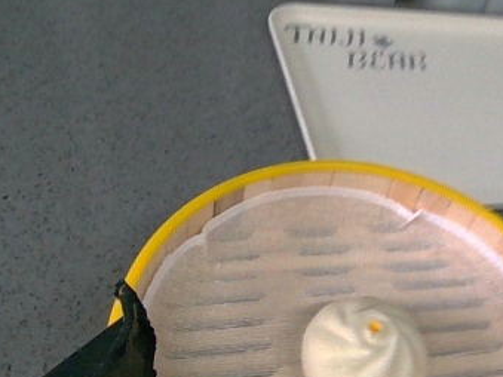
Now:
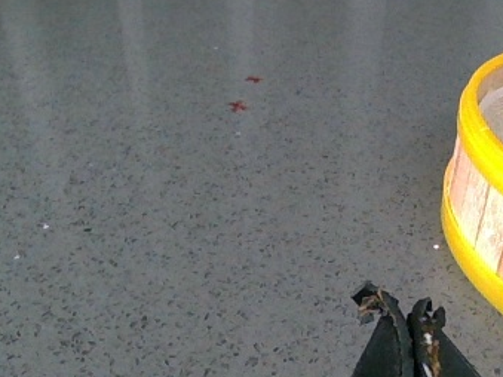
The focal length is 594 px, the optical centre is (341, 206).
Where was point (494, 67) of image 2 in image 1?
[164, 240]
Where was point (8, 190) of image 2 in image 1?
out of view
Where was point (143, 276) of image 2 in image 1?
out of view
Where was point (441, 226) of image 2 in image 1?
out of view
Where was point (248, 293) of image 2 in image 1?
out of view
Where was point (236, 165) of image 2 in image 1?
out of view
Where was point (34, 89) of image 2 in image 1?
out of view
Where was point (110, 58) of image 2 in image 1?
out of view
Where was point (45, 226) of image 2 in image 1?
out of view
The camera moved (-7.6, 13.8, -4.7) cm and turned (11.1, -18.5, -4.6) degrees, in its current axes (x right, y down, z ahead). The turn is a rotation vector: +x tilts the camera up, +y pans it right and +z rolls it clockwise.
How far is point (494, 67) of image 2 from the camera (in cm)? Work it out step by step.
Match in image 1: (164, 240)
Lens distortion: small
Without the rotation = (164, 240) rotated by (-11.1, 18.5, 4.6) degrees = (352, 348)
Shift in y = 348 − 67 = 281 px
Pixels from centre = 348 − 206 = 142 px
Depth = (focal length × move down − pixels from centre × move ahead) / shift = (594 × 13.8 − 142 × (-4.7)) / 281 = (8197.2 − (-667.4)) / 281 = 8864.6 / 281 = 31.5 cm
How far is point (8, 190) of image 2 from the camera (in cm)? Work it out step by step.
Match in image 1: out of view, so can't triangulate
Depth ≈ 30.7 cm
